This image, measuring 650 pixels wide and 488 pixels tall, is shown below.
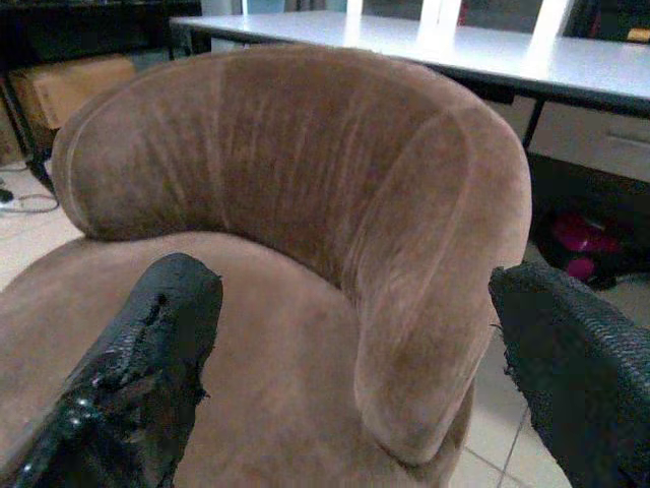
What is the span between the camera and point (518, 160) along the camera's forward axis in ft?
1.64

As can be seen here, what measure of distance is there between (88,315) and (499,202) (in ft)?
1.90

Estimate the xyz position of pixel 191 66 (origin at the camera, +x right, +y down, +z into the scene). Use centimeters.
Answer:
(-25.4, -32.9, 78.6)

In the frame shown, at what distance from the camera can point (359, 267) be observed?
2.035 ft

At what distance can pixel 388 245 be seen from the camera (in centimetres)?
52.1

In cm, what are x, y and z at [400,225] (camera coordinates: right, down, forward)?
(9.5, -1.7, 51.2)

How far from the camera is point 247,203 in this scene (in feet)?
2.58

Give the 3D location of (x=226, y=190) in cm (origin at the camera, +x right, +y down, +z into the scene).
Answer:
(-18.8, -9.3, 79.8)

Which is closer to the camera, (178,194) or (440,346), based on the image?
(440,346)

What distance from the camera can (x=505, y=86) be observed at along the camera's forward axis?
672 mm

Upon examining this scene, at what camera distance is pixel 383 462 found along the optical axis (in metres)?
0.48

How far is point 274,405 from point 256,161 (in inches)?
16.91

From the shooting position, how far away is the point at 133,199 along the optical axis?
2.580 ft

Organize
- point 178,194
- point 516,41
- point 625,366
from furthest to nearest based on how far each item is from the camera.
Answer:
point 516,41 > point 178,194 > point 625,366

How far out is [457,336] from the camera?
393 mm

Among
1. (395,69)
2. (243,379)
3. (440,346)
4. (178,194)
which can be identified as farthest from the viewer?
(178,194)

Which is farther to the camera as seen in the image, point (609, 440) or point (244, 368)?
point (244, 368)

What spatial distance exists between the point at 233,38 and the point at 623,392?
1070 mm

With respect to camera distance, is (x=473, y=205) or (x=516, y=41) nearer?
(x=473, y=205)

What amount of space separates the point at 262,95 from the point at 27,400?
1.887 feet

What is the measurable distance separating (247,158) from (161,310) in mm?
716

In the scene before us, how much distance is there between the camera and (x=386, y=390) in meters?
0.43

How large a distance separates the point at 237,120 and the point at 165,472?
75.1 cm
